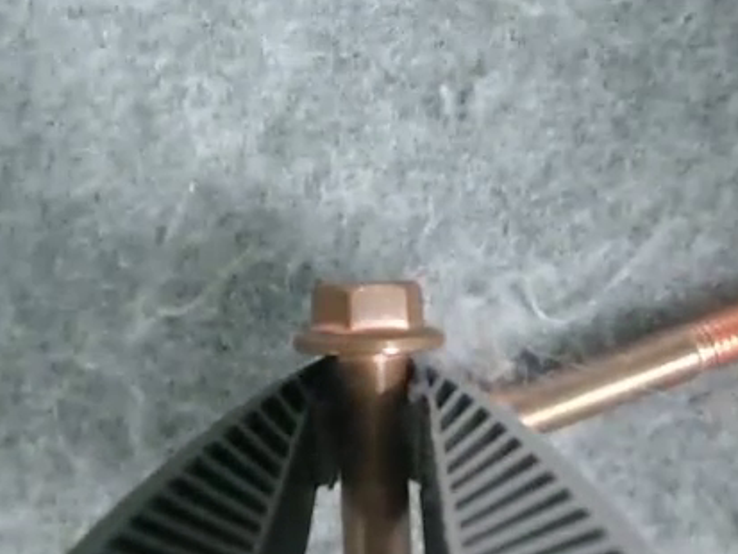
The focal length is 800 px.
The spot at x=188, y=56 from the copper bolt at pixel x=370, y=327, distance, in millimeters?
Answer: It comes to 66 millimeters.
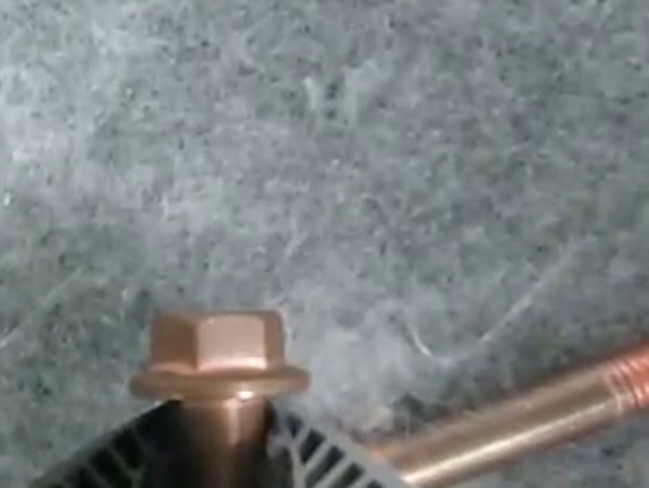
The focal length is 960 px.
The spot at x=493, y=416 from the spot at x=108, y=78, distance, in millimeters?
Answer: It comes to 77 millimeters.
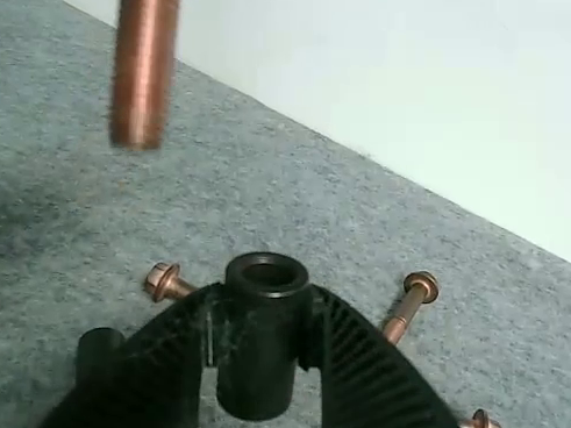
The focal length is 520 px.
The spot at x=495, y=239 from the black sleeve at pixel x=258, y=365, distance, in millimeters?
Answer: It comes to 330 millimeters.
